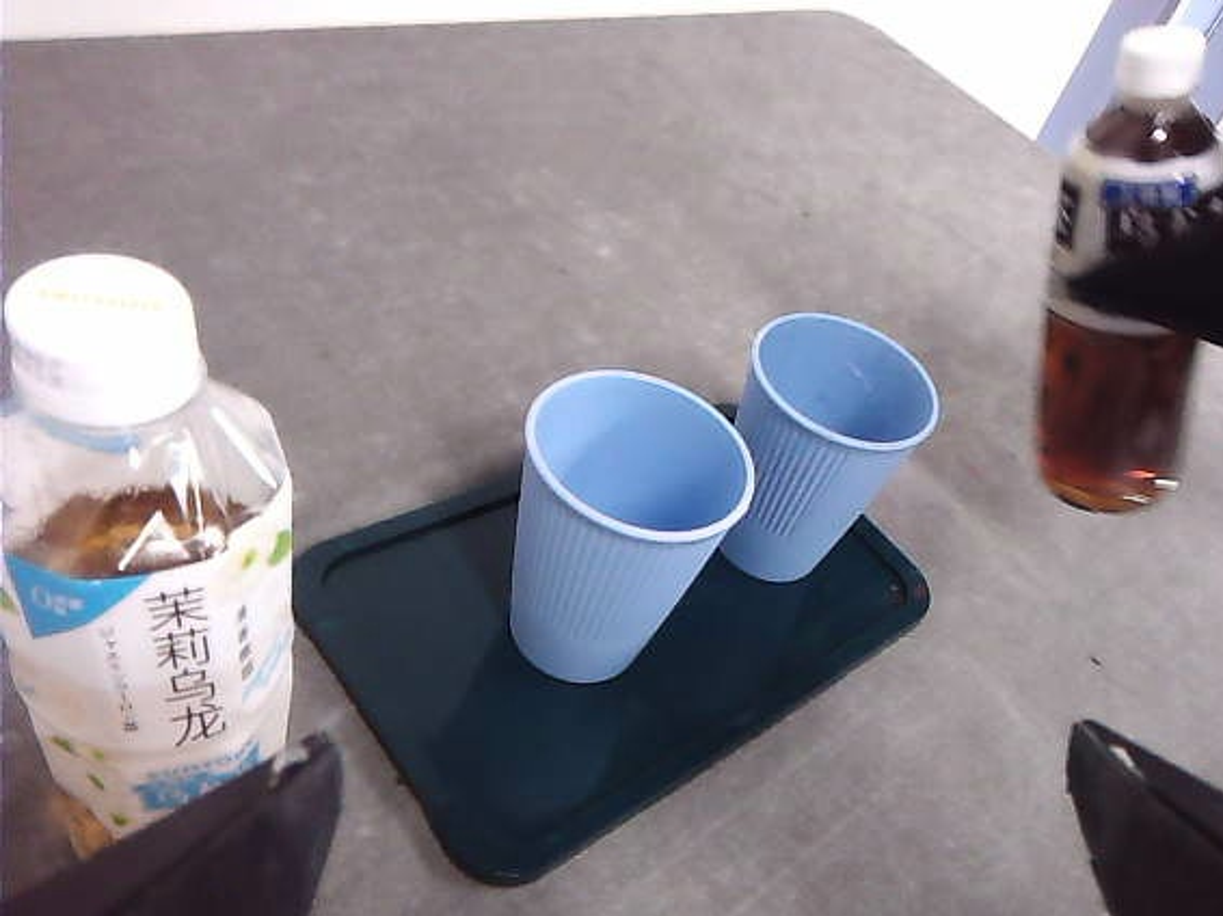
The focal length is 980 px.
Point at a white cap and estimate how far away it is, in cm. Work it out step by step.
Location: (102, 329)
Endpoints: (91, 254), (117, 423)
Apparent size = √((117 − 91)² + (423 − 254)²) = 171 px
Actual size ≈ 3.2 cm
Distance = focal length × actual size / apparent size = 980 × 3.2 / 171 = 18.3 cm
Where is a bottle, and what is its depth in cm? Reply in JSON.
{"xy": [145, 534], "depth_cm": 19.4}
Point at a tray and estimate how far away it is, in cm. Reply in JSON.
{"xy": [521, 761], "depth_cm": 37.4}
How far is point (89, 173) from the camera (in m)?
0.525
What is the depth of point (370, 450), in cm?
45.8
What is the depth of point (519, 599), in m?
0.381
